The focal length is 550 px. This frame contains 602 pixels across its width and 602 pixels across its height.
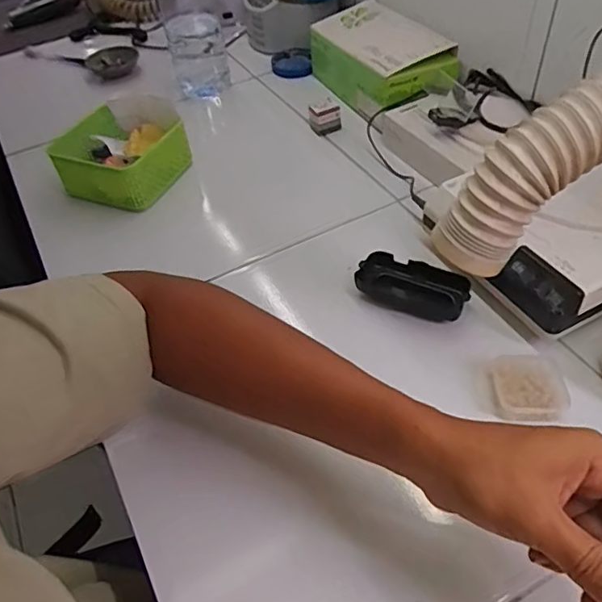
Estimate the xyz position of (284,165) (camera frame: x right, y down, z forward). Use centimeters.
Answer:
(-2.7, -22.6, 91.8)

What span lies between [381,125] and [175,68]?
0.38 meters

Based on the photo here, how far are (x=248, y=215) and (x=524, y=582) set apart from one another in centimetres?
73.6

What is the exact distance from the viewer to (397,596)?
1.208 feet

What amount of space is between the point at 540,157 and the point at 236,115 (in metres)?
0.57

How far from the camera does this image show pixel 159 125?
2.400 feet

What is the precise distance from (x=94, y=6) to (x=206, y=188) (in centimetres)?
62.7

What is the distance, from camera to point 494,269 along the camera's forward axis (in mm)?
426

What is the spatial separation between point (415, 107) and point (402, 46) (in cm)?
9.5

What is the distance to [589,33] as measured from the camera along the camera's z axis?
56.3 cm

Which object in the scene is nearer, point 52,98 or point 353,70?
point 353,70

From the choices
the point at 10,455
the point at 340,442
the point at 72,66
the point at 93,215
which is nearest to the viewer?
the point at 10,455

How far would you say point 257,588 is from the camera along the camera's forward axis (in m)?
0.38

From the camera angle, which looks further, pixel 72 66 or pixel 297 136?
pixel 72 66

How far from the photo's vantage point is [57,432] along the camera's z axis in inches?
13.06

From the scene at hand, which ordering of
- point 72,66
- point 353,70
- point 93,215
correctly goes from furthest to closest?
point 72,66 > point 93,215 > point 353,70

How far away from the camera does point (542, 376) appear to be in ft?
1.50

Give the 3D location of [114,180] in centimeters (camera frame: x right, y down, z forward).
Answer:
(-22.4, -14.5, 66.9)

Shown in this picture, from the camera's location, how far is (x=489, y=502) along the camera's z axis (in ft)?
0.95

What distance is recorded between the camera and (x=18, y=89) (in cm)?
111.7

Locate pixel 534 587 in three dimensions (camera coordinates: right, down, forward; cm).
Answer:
(16.0, 19.5, 36.2)

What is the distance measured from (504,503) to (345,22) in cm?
78.8

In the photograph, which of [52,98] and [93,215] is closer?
[93,215]
